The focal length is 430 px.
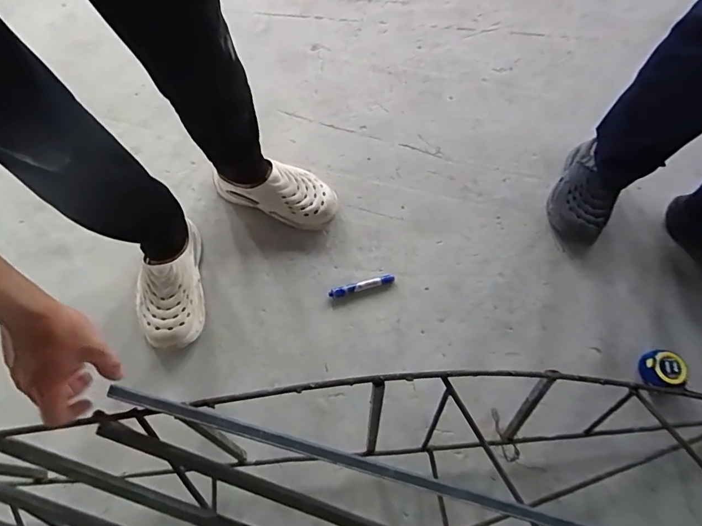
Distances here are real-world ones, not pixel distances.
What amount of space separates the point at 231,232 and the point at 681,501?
0.95 meters

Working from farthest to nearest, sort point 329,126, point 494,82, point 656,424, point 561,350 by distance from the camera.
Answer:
point 494,82 > point 329,126 > point 561,350 > point 656,424

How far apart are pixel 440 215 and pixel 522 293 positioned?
0.23 meters

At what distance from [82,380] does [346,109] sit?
2.705 ft

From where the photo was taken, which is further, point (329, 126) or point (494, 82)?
point (494, 82)

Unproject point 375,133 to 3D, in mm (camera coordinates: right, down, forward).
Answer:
(54, -305, 1031)

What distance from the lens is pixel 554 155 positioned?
1009mm

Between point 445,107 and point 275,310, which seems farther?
point 445,107

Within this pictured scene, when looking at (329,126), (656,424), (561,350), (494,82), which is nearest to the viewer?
(656,424)

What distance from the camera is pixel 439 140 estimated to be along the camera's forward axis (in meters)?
1.02

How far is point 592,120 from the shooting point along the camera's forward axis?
94.1 centimetres

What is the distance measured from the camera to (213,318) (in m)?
0.84

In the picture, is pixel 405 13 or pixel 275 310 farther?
pixel 405 13

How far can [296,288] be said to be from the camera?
2.860 feet

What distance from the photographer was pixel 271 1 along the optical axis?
1.21 m

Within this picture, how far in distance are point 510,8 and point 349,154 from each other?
2.145 feet

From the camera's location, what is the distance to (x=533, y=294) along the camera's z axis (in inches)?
35.25

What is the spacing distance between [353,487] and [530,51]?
1135 mm

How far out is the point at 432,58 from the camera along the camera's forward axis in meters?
1.12

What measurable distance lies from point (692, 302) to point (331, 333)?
72.7 cm

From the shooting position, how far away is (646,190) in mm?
1009

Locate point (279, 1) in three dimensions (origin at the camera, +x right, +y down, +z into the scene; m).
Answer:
(-0.203, -0.733, 1.205)

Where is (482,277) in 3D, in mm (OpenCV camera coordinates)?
(267, 29, 908)
